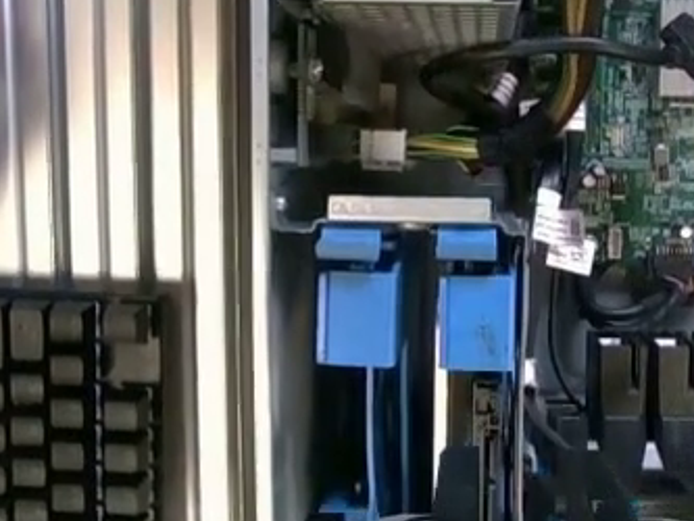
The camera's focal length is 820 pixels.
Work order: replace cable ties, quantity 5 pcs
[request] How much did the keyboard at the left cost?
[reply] I can't tell what the keyboard cost from a photo.
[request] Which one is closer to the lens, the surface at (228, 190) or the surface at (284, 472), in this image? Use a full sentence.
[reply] Checking the surface at (228, 190) against the surface at (284, 472), the one with less depth is the surface at (284, 472).
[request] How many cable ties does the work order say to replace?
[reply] The work order says to replace 5 cable ties.
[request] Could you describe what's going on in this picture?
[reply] The inside of an opened computer case is seen from above, with two blue parts in a bay, bundles of cables and a green circuit board on the right. To the left is a pale ridged surface, with part of a keyboard below it.
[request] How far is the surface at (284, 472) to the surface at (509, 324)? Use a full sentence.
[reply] The straight-line distance between the surface at (284, 472) and the surface at (509, 324) is 0.090 meters.
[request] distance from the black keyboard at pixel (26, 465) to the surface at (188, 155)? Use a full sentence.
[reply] Measured in 3D, the distance from the black keyboard at pixel (26, 465) to the surface at (188, 155) is 0.156 meters.
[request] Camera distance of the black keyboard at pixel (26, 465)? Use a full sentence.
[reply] In this image, the depth of the black keyboard at pixel (26, 465) is roughly 0.386 meters.
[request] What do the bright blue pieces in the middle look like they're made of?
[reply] Plastic
